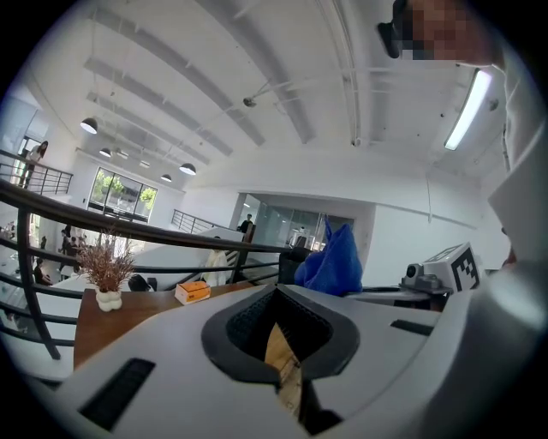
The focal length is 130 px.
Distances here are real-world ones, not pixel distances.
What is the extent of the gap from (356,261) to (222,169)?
531.4 centimetres

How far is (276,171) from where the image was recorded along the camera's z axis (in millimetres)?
3201

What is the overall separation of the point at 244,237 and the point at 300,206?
2396 millimetres

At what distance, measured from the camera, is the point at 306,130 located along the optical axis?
2.597 m

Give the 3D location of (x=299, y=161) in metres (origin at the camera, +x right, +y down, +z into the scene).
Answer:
(0.611, -1.447, 2.908)

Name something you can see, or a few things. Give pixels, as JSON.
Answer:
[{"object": "ceiling", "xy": [282, 77]}]

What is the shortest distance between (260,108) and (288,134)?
92.6cm

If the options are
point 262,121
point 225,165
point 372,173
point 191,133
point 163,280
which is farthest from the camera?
point 225,165

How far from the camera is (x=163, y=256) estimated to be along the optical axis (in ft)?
5.585

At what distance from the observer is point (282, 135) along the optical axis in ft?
9.953

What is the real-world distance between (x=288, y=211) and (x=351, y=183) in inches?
113.17

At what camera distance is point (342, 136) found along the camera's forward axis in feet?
7.720

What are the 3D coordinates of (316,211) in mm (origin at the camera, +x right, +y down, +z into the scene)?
(1468, -362, 4320)

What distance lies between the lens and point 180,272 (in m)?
0.669

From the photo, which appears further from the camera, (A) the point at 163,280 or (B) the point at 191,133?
(B) the point at 191,133

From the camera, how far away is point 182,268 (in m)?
0.694

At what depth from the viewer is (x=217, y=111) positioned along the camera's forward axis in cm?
255.2

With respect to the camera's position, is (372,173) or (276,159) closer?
(372,173)
